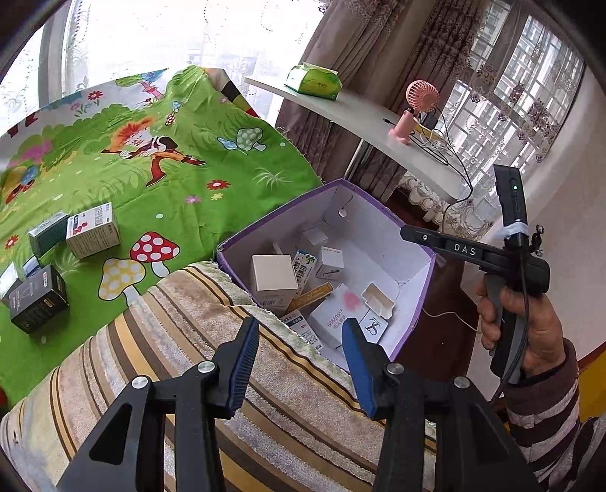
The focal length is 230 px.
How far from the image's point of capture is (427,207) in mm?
1471

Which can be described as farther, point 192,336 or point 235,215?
point 235,215

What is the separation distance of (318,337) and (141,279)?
0.814ft

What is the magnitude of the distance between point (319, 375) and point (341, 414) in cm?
3.3

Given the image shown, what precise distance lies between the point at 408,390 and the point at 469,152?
1.833 meters

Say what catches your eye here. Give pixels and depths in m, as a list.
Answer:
- green mat (189, 189): 0.314 m

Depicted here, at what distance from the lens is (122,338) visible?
123 millimetres

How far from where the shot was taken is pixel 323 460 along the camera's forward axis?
0.306 feet

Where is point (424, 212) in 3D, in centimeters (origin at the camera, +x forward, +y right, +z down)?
(150.9, 91.3, -35.8)

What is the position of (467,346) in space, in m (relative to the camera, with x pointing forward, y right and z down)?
(1.023, 0.973, 0.486)

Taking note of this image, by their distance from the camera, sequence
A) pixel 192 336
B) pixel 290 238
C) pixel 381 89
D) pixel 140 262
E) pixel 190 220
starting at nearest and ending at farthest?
pixel 192 336 < pixel 140 262 < pixel 190 220 < pixel 290 238 < pixel 381 89

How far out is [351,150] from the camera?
120.1cm

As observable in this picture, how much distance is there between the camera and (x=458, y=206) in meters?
1.275

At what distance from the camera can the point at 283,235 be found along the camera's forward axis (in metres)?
0.392

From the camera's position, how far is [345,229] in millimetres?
500

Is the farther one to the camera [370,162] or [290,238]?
[370,162]

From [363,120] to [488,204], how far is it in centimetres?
132.0

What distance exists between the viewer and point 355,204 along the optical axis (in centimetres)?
45.6
